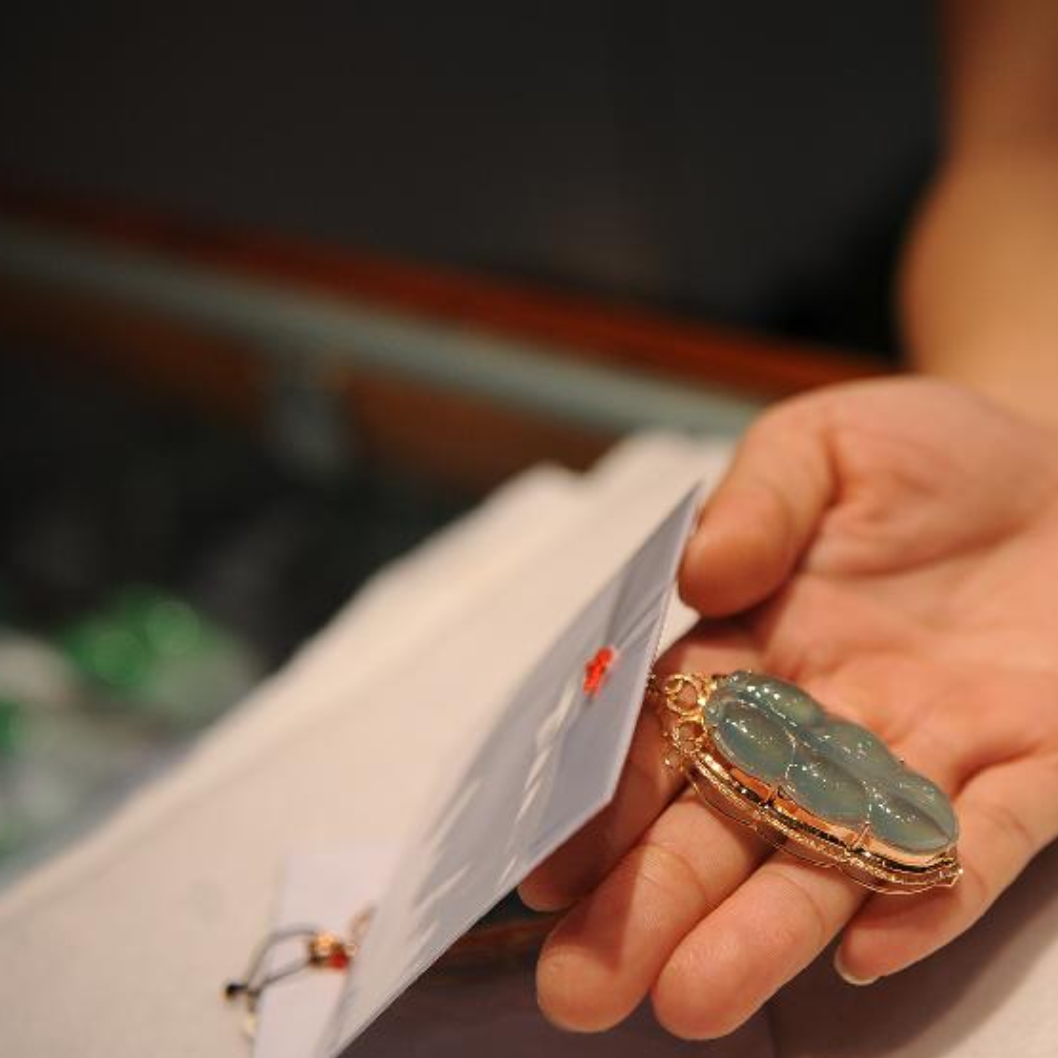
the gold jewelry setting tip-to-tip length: 0.054 m
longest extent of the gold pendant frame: 0.053 m
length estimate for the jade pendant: 0.042 m
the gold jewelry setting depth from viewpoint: 0.285 m
